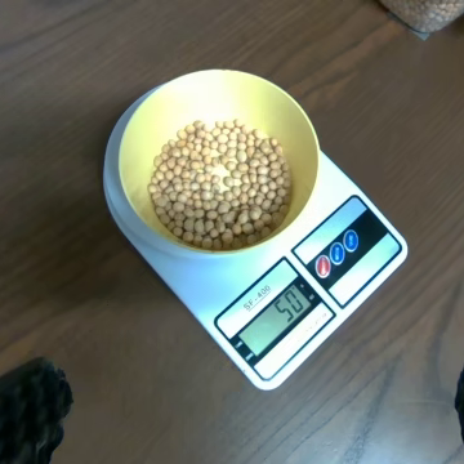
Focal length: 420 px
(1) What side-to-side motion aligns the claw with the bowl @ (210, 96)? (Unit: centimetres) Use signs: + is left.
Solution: 3.6
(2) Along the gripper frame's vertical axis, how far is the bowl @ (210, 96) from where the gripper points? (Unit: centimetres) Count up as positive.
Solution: 3.1
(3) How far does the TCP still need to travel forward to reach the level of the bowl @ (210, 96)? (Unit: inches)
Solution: 8.8
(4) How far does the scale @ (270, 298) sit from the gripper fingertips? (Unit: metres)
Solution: 0.195
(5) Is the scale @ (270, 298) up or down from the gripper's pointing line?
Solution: down
